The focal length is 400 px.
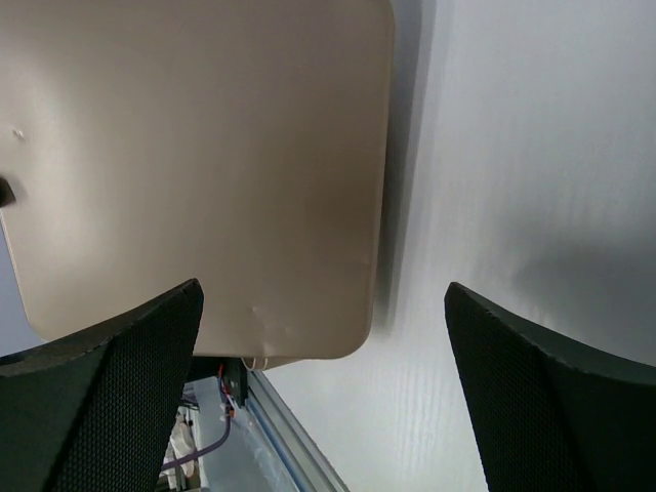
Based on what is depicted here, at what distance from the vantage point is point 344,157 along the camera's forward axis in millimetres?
181

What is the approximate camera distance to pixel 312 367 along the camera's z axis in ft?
1.057

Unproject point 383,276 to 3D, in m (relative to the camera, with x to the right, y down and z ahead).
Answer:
(0.030, 0.017, 0.221)

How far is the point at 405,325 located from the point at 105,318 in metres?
0.152

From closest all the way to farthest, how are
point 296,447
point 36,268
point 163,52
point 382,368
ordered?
point 163,52
point 36,268
point 382,368
point 296,447

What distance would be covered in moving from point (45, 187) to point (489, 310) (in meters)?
0.193

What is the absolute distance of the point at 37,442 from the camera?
6.7 cm

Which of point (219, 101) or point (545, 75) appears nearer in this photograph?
point (545, 75)

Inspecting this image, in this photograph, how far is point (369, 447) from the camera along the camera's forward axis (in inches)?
10.11

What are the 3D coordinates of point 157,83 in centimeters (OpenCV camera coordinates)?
(-7.3, -6.9, 17.0)

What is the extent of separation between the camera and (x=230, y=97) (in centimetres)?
17.2

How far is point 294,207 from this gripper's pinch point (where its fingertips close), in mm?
54

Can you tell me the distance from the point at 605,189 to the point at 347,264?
110 mm

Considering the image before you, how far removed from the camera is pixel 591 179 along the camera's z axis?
12.1 centimetres

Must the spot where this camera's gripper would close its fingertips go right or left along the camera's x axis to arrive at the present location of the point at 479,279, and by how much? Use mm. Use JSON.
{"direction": "right", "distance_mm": 64}

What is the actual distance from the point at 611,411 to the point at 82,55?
0.217 meters

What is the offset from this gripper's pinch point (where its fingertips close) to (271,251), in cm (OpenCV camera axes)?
(-2.5, -1.5, 4.4)

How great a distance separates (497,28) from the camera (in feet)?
0.471

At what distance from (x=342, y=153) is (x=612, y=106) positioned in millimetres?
100

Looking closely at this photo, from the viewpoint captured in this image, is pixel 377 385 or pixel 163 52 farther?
pixel 377 385

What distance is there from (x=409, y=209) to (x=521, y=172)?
0.204ft

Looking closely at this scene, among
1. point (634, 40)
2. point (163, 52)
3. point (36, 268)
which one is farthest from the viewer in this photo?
point (36, 268)

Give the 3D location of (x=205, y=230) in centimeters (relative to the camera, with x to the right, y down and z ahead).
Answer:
(-5.9, -0.7, 19.0)

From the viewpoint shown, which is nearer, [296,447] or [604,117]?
[604,117]

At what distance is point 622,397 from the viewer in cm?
6.0

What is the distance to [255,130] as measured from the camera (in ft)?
0.579

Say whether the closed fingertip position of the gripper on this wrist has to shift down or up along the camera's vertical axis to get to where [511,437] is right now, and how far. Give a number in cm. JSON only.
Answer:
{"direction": "down", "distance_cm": 2.9}
